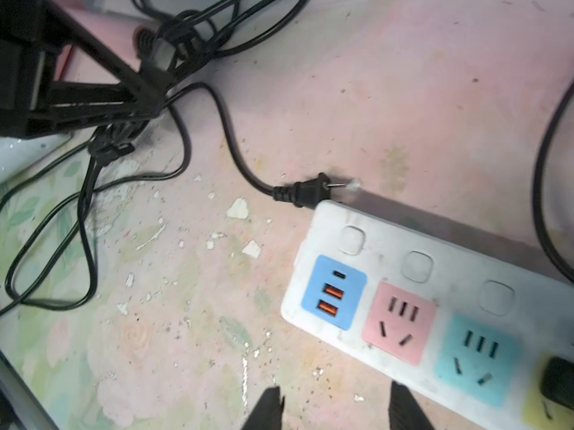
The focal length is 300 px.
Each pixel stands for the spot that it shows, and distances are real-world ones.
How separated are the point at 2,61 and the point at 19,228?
0.32 m

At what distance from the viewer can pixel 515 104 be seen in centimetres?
18.2

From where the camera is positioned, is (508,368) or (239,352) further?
(239,352)

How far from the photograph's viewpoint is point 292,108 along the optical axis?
0.26 meters

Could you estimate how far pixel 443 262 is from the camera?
0.16 meters

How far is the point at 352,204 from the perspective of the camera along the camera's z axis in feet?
0.72

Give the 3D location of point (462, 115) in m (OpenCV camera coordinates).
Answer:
(0.121, -0.064, 0.196)

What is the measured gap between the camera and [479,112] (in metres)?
0.19

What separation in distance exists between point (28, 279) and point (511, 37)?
496 millimetres

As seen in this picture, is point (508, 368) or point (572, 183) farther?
point (572, 183)

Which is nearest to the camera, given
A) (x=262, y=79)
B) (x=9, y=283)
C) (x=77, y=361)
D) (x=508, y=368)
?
(x=508, y=368)

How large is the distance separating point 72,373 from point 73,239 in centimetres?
12.3

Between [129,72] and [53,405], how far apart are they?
302 mm

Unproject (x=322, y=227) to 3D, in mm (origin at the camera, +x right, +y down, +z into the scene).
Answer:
(24, 8, 193)

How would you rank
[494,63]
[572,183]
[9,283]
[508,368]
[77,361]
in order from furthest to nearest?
[9,283], [77,361], [494,63], [572,183], [508,368]

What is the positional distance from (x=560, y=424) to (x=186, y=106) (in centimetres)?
34.7

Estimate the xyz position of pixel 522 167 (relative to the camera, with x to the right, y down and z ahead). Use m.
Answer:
(0.148, -0.028, 0.174)

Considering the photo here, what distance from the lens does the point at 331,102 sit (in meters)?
0.24

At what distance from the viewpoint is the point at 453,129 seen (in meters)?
0.20

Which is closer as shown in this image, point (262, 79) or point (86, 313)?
point (262, 79)

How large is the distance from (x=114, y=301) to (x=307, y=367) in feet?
0.65

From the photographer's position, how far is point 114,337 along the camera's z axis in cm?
29.5

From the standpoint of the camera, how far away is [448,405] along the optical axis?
145 millimetres
